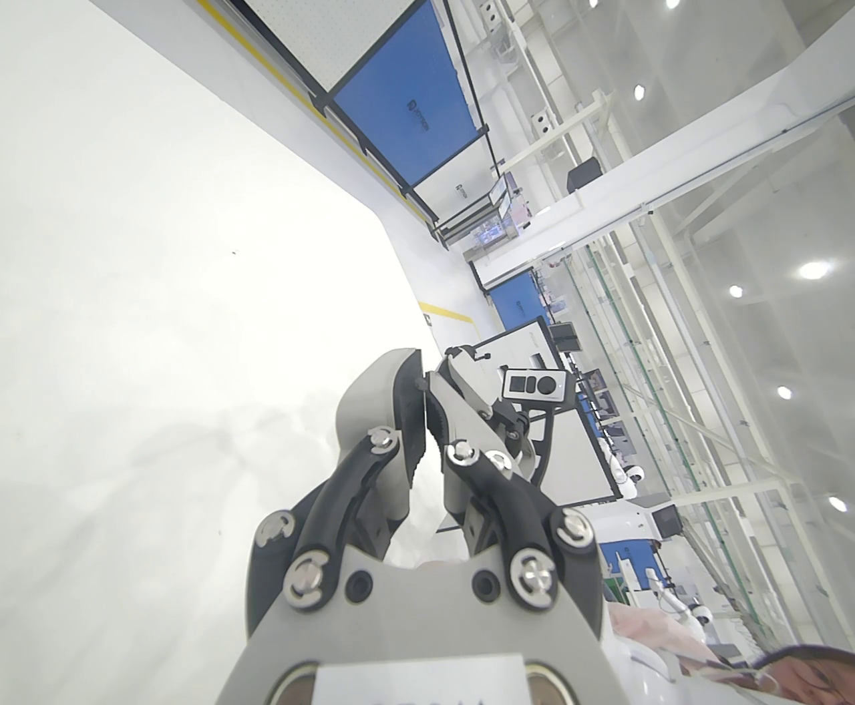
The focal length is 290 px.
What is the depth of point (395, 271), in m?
0.574
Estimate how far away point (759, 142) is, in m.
2.029
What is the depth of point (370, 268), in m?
0.509
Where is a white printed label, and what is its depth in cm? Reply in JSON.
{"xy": [467, 679], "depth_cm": 4.6}
